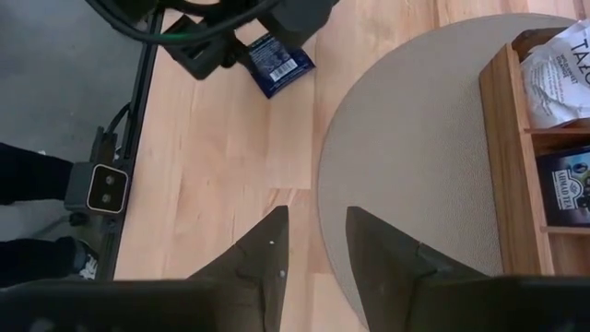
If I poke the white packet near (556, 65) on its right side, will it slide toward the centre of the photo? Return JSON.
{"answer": "yes"}

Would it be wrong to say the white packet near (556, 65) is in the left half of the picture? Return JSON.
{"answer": "yes"}

